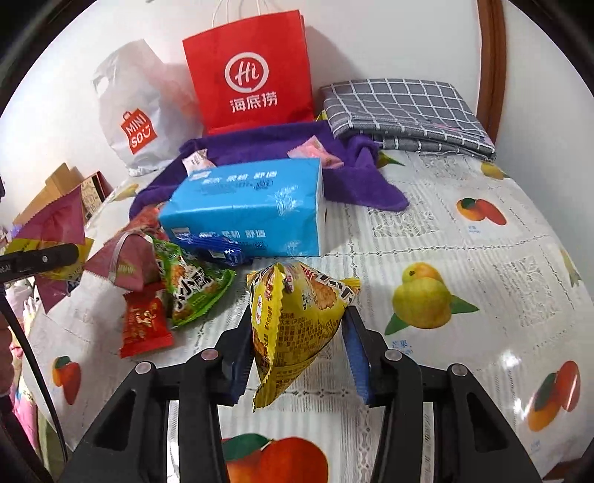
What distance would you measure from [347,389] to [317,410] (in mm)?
24

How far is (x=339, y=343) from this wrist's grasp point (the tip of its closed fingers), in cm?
4.0

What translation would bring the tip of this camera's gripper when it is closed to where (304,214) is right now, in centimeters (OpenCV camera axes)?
(0.1, -6.6, 4.6)

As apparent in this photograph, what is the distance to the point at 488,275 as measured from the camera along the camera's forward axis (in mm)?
165

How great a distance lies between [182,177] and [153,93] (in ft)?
0.703

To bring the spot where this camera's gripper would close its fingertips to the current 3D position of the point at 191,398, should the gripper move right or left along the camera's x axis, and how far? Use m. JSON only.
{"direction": "left", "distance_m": 0.034}

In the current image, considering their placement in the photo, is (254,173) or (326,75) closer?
(254,173)

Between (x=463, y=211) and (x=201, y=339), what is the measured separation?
31.0cm

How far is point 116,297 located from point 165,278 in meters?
0.105

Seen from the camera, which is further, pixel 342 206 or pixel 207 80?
pixel 207 80

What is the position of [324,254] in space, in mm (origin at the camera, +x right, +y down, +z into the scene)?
(21, 1, 210)

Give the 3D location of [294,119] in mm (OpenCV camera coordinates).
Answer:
(-15, -262, 395)

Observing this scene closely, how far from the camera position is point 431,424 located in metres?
0.092

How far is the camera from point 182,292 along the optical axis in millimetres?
161

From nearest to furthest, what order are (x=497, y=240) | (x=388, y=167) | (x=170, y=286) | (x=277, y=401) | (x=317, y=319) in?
(x=317, y=319) → (x=277, y=401) → (x=170, y=286) → (x=497, y=240) → (x=388, y=167)

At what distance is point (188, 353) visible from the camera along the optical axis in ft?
0.501

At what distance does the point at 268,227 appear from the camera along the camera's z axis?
0.189 m

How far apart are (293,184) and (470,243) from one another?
0.191 m

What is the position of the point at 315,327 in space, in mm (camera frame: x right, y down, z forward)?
(6, 31, 90)

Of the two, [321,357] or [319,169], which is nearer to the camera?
[321,357]

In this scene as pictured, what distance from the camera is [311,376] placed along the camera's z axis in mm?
135

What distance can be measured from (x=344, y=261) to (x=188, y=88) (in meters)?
0.546

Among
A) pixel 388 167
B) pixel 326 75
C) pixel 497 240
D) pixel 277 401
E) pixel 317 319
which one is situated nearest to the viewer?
pixel 317 319

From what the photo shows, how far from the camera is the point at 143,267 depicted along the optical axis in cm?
17.8

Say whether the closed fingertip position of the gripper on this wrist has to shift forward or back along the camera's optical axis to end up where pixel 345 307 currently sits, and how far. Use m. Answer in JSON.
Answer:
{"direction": "back", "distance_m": 0.018}

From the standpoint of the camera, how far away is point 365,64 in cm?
38.0

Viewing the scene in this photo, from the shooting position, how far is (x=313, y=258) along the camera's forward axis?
207 millimetres
